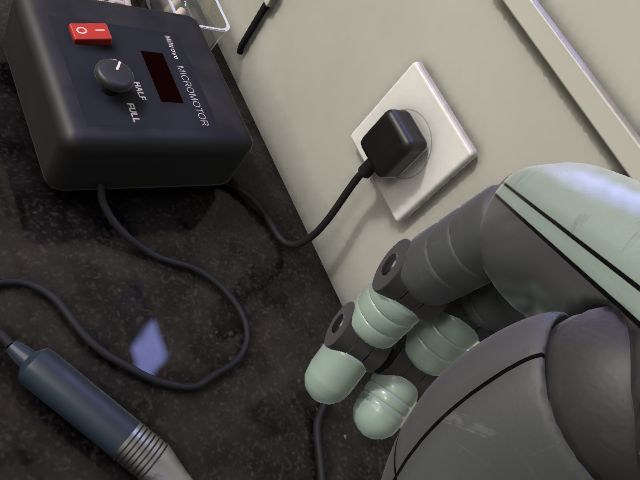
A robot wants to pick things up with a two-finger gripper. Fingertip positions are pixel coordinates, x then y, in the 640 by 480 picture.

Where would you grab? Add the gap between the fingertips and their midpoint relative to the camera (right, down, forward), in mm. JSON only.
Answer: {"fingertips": [[81, 17], [95, 56]], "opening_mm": 38, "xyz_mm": [-164, -144, 433]}

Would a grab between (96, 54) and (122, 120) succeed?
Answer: Yes

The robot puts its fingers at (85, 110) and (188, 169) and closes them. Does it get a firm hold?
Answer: No

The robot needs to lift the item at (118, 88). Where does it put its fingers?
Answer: [[73, 70], [144, 102]]

